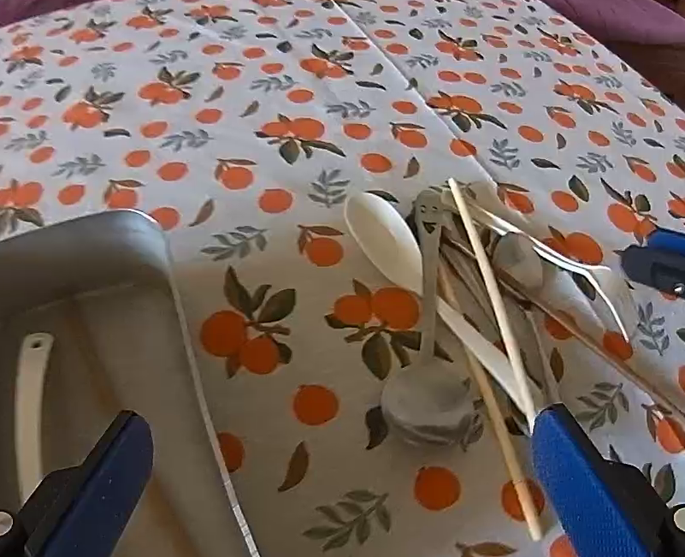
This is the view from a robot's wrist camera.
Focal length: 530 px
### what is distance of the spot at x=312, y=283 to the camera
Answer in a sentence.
The spot at x=312, y=283 appears at a camera distance of 28.3cm.

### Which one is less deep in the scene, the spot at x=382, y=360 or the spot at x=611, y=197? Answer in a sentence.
Between the spot at x=382, y=360 and the spot at x=611, y=197, the one more in the foreground is the spot at x=382, y=360.

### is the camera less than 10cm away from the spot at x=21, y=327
no

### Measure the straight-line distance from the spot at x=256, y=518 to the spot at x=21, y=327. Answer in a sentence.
Between the spot at x=256, y=518 and the spot at x=21, y=327, the distance is 16.3cm.

